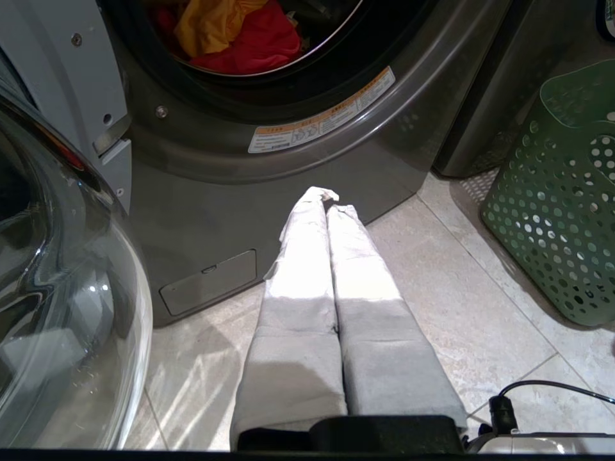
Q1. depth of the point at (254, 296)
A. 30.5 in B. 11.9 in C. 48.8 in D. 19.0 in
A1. A. 30.5 in

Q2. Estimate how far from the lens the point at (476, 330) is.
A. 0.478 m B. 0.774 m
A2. B. 0.774 m

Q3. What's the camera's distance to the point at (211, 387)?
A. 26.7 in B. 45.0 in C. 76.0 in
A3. A. 26.7 in

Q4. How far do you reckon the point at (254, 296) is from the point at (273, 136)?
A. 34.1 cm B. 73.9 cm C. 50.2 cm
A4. A. 34.1 cm

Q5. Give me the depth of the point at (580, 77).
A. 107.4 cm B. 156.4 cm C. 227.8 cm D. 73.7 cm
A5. D. 73.7 cm

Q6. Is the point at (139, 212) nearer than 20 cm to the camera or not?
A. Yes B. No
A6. B. No

